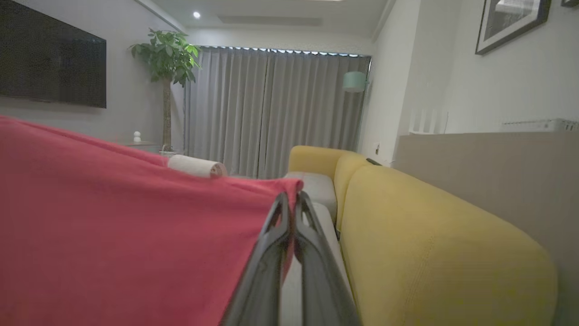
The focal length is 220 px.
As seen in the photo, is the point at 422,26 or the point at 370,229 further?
the point at 422,26

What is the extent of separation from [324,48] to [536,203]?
3.505 meters

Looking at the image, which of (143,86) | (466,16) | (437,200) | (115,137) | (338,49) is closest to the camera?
(437,200)

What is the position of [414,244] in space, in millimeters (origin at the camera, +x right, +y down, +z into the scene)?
(263, 136, 468)

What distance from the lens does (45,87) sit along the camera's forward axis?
5.881 ft

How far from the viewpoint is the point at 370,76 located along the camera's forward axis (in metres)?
3.153

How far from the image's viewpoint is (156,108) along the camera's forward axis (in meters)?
3.202

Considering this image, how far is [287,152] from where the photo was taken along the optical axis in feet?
12.164

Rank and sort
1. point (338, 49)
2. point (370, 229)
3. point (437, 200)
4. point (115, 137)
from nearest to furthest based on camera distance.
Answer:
point (437, 200) → point (370, 229) → point (115, 137) → point (338, 49)

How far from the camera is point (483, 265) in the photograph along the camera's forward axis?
15.62 inches

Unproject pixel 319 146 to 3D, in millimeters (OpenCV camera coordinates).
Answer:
(473, -556, 3613)

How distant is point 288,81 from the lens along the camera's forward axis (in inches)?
138.52

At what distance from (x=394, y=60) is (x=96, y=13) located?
301.9cm

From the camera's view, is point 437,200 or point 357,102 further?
point 357,102

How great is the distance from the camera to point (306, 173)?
2.641 meters

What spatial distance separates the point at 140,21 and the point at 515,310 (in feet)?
13.134

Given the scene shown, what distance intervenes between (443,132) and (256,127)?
2811 millimetres

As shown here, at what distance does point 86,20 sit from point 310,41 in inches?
106.78

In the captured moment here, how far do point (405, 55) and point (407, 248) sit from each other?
171.3 centimetres

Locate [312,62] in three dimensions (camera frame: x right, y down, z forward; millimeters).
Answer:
(352, -1823, 3420)

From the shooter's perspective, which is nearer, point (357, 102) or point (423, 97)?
point (423, 97)

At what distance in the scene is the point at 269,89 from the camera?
3.582m

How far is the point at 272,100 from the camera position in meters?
3.605
